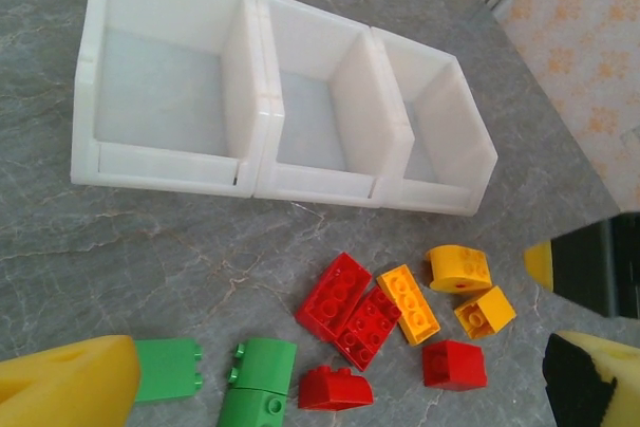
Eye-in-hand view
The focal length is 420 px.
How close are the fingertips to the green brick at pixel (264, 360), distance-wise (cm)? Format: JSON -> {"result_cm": 18.8}
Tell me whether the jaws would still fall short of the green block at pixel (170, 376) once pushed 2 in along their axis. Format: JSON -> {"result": true}
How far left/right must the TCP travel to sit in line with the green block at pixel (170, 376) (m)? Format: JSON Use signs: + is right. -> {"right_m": -0.093}
